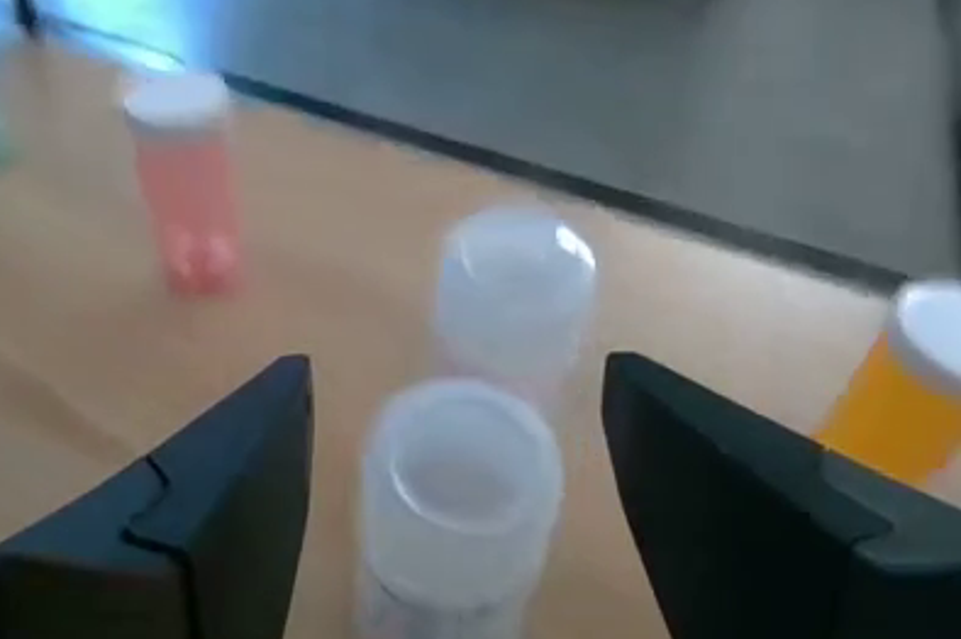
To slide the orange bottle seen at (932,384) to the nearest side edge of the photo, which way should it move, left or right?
Right.
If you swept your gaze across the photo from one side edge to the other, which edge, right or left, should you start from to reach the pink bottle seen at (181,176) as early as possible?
Left.
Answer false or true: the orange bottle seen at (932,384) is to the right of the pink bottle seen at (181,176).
True.
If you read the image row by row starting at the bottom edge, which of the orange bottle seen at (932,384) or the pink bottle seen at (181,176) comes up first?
The orange bottle.
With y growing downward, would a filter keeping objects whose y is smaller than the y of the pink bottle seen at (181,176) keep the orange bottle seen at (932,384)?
No.
